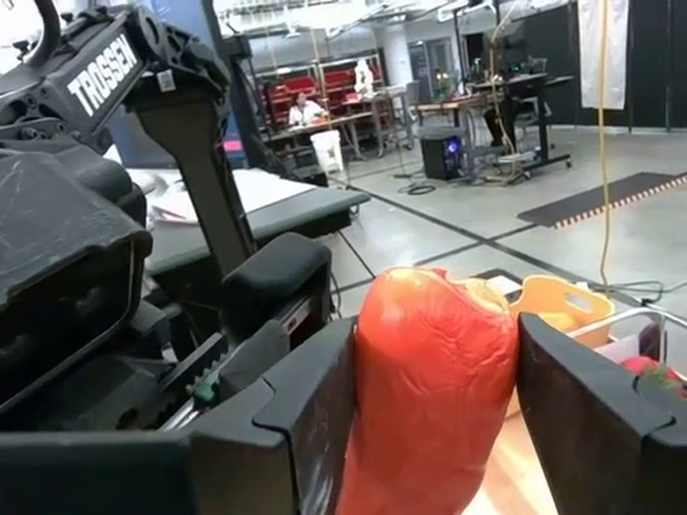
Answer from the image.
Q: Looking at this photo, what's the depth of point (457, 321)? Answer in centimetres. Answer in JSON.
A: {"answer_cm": 9.0}
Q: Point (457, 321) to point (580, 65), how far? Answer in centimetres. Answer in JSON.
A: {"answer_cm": 674.9}
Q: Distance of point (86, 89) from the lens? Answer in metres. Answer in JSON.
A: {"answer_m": 0.260}
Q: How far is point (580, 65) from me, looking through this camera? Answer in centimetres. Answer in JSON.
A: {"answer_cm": 561.0}
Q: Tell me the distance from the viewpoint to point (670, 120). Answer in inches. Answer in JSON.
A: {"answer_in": 210.9}
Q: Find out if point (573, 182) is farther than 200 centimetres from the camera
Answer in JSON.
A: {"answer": true}
